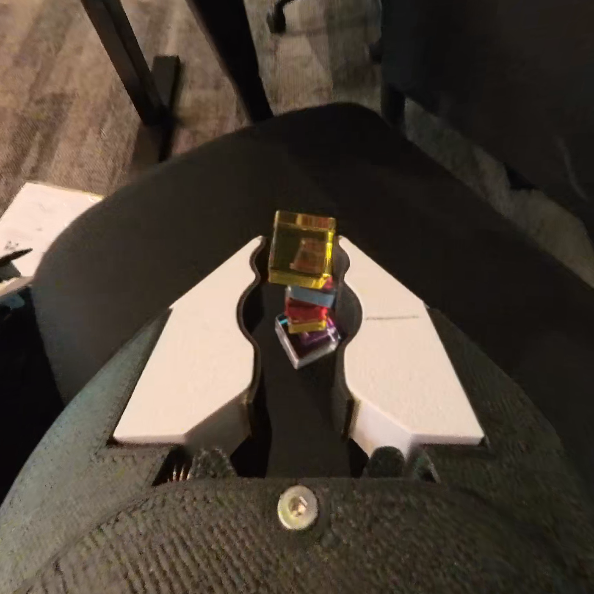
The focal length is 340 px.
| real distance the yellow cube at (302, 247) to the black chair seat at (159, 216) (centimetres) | 24.7 |
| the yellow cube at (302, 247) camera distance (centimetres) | 13.4 |
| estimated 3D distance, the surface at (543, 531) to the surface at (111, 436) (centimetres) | 7.3 |
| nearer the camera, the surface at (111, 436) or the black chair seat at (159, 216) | surface at (111, 436) |
